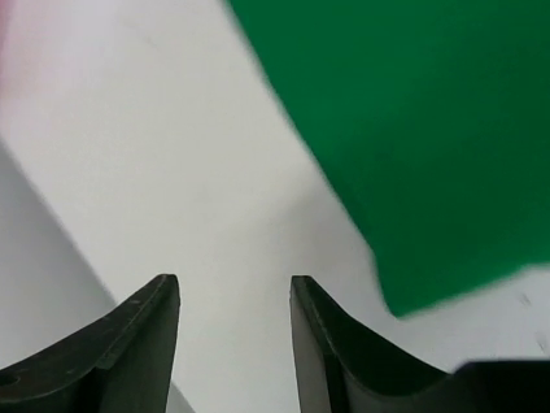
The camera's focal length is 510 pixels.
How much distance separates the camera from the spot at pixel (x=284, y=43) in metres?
0.221
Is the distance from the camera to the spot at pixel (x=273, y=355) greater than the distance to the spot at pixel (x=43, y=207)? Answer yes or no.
no
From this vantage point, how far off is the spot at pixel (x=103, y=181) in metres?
0.328
